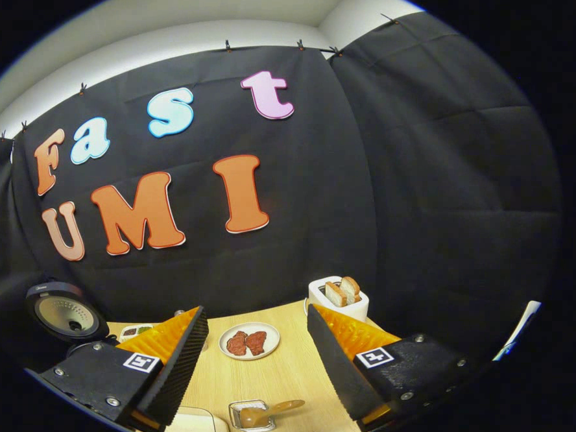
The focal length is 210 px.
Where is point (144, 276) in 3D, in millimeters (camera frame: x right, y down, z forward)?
(-525, 260, 613)

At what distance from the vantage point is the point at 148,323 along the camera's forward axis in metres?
0.639

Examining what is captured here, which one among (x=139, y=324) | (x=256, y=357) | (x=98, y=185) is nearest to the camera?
(x=256, y=357)

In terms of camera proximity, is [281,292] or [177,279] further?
[281,292]

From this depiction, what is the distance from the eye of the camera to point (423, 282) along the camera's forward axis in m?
0.639

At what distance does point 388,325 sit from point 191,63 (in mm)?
1544

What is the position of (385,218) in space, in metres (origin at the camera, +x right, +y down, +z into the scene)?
(0.402, 0.013, 0.790)

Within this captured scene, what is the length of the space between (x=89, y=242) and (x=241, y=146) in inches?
28.93

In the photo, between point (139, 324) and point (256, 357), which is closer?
point (256, 357)

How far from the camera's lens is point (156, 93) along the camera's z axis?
1.730ft

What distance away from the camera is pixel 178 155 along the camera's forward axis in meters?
0.594

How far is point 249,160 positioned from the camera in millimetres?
666

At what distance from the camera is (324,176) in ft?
2.450

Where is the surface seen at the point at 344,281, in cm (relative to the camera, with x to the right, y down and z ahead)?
(15.9, 19.8, 52.9)

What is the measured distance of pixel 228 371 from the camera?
1.308ft

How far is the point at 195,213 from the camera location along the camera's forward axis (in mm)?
639

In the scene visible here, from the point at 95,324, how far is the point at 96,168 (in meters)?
0.608

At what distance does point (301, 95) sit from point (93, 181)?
34.81 inches

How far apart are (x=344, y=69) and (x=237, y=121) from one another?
621 mm

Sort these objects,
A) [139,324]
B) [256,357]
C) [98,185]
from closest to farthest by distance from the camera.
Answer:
[256,357]
[98,185]
[139,324]

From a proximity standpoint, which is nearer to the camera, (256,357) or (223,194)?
(256,357)

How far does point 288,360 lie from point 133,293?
649 mm

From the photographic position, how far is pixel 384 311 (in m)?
0.809
